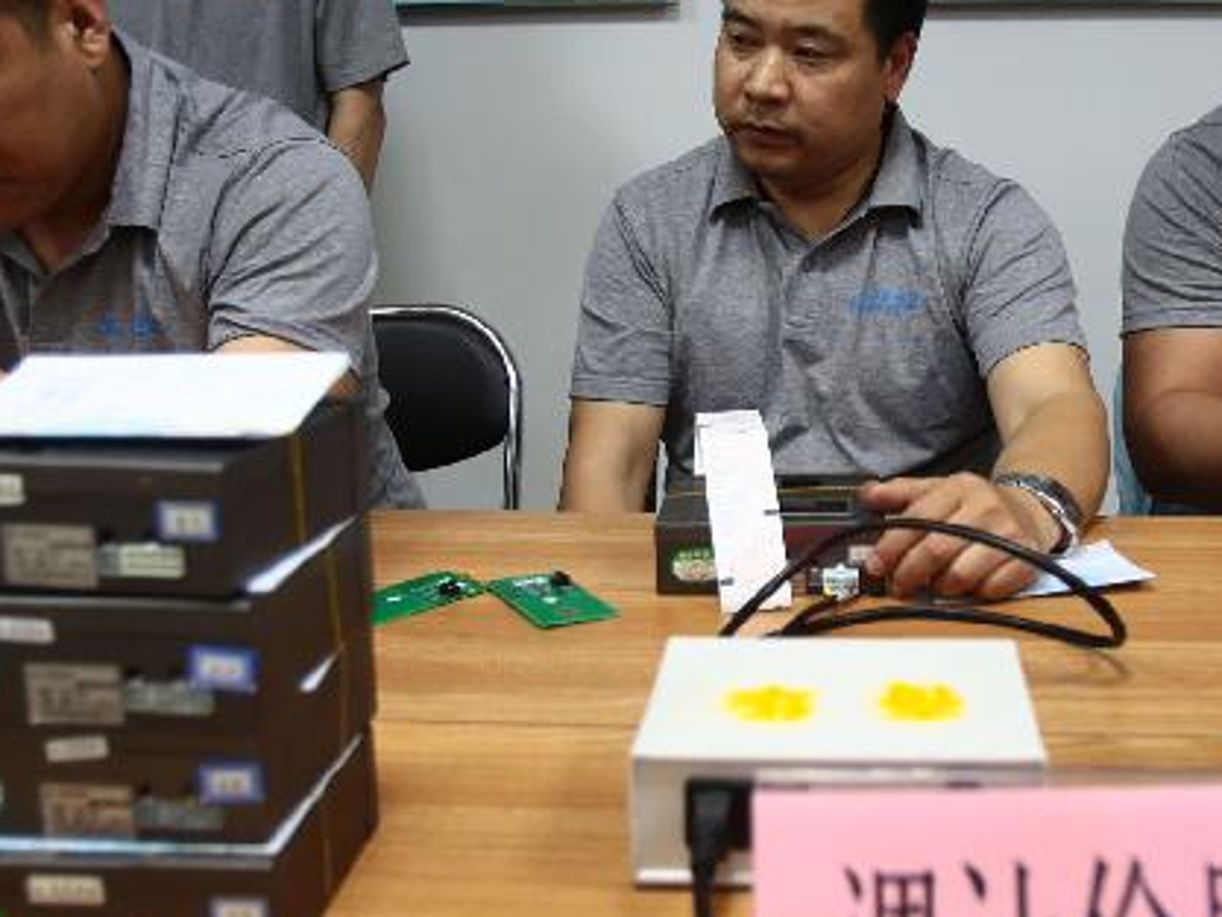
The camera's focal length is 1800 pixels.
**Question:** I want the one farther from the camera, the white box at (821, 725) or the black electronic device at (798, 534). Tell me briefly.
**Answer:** The black electronic device is further.

